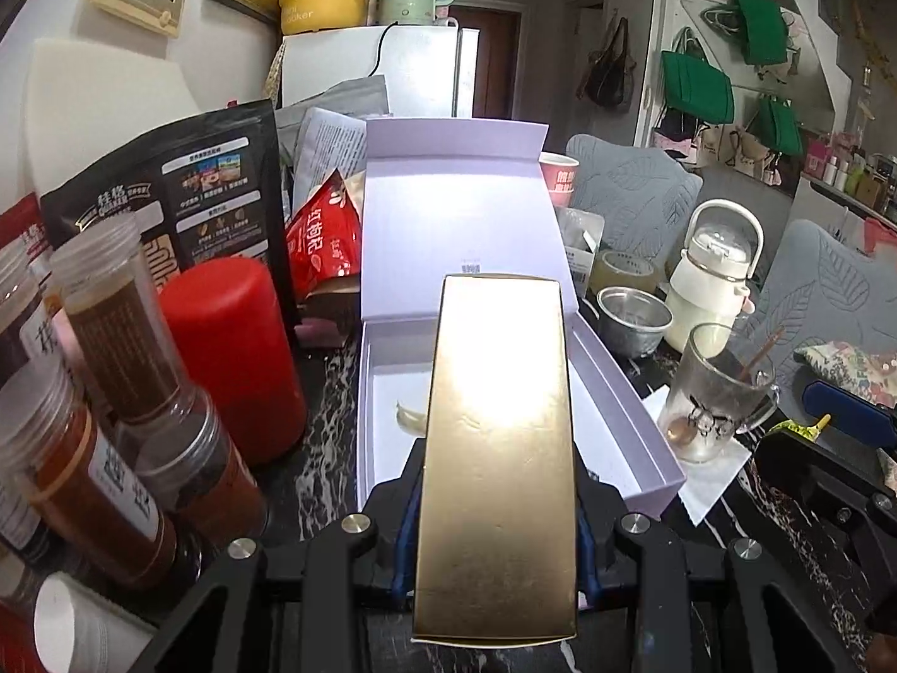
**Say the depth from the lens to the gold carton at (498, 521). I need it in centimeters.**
7.9 cm

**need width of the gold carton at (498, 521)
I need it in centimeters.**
3.4 cm

